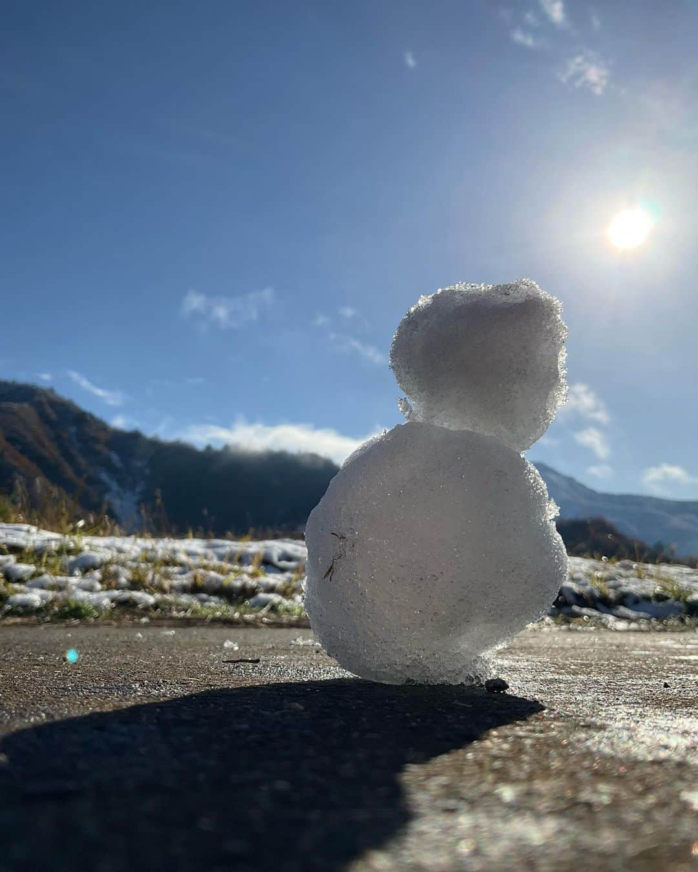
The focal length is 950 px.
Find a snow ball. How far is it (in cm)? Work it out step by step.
Location: (428, 555)
Endpoints: (334, 655), (520, 456)
Size in the image = sqrt((520 - 334)^2 + (655 - 456)^2) = 272 px
Real size ≈ 9.5 cm
Distance from the camera = focal length * real size / size in the image = 950 * 9.5 / 272 = 33.2 cm
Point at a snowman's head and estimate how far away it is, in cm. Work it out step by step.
Location: (484, 359)
Endpoints: (390, 351), (565, 371)
Size in the image = sqrt((565 - 390)^2 + (371 - 351)^2) = 176 px
Real size ≈ 6.8 cm
Distance from the camera = focal length * real size / size in the image = 950 * 6.8 / 176 = 36.7 cm
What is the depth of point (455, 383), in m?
0.37
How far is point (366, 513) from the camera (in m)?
0.33
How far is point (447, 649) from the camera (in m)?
0.34
